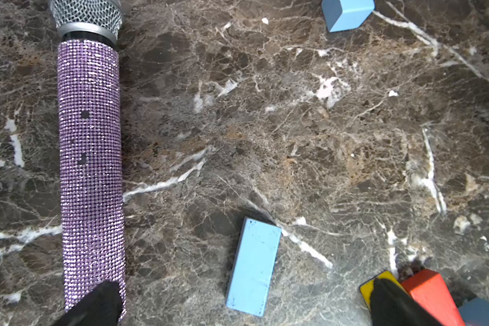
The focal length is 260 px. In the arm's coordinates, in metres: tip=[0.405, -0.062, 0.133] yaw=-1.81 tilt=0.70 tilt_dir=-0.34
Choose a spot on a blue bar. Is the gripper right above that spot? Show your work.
Blue bar: pixel (253, 268)
Where the gripper would land: (228, 245)
Gap right in the picture ~ 0.018 m
Gap up in the picture ~ -0.014 m
Picture right, in the arm's axes = (cos(yaw), sin(yaw)) = (cos(-1.81), sin(-1.81)) = (-0.237, -0.972)
Picture up, in the arm's axes = (-sin(yaw), cos(yaw)) = (0.972, -0.237)
Move = gap right * picture right + gap up * picture up = 0.018 * (-0.237, -0.972) + (-0.014) * (0.972, -0.237) = (-0.018, -0.014) m
New position = tip + move = (0.405, -0.062) + (-0.018, -0.014) = (0.387, -0.076) m
Length of the move = sqrt((-0.018)**2 + (-0.014)**2) = 0.023 m
Lined up (within 0.02 m)? 0.023 >= 0.02, so no
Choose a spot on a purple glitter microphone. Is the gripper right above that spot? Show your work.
Purple glitter microphone: pixel (89, 142)
Where the gripper would land: (228, 245)
Gap right in the picture ~ -0.095 m
Gap up in the picture ~ 0.066 m
Picture right, in the arm's axes = (cos(yaw), sin(yaw)) = (cos(-1.81), sin(-1.81)) = (-0.237, -0.972)
Picture up, in the arm's axes = (-sin(yaw), cos(yaw)) = (0.972, -0.237)
Move = gap right * picture right + gap up * picture up = -0.095 * (-0.237, -0.972) + 0.066 * (0.972, -0.237) = (0.087, 0.077) m
New position = tip + move = (0.405, -0.062) + (0.087, 0.077) = (0.492, 0.015) m
Length of the move = sqrt(0.087**2 + 0.077**2) = 0.116 m
Lined up (within 0.02 m)? 0.116 >= 0.02, so no
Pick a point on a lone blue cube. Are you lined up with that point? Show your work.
Lone blue cube: pixel (348, 2)
Where the gripper would land: (228, 245)
Gap right in the picture ~ 0.099 m
Gap up in the picture ~ 0.187 m
Picture right, in the arm's axes = (cos(yaw), sin(yaw)) = (cos(-1.81), sin(-1.81)) = (-0.237, -0.972)
Picture up, in the arm's axes = (-sin(yaw), cos(yaw)) = (0.972, -0.237)
Move = gap right * picture right + gap up * picture up = 0.099 * (-0.237, -0.972) + 0.187 * (0.972, -0.237) = (0.158, -0.141) m
New position = tip + move = (0.405, -0.062) + (0.158, -0.141) = (0.563, -0.203) m
Length of the move = sqrt(0.158**2 + (-0.141)**2) = 0.212 m
Lined up (within 0.02 m)? 0.212 >= 0.02, so no
